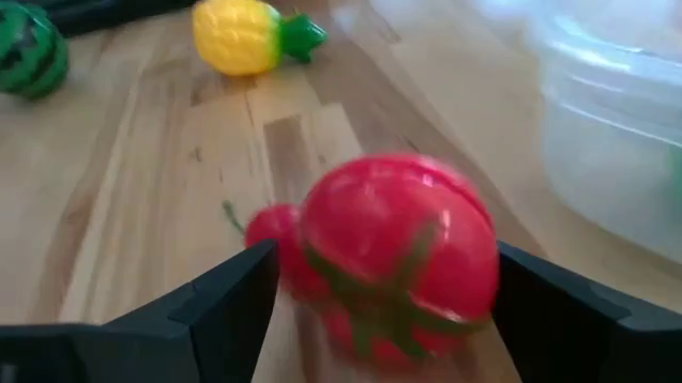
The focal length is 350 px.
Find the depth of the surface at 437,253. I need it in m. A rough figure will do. 0.08 meters
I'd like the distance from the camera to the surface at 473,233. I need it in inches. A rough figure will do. 3 inches
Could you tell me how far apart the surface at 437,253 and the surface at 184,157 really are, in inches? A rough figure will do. 6 inches
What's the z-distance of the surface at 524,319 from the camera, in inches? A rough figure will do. 3 inches
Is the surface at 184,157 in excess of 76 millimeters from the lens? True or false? true
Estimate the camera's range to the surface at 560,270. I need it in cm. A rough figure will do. 8 centimeters
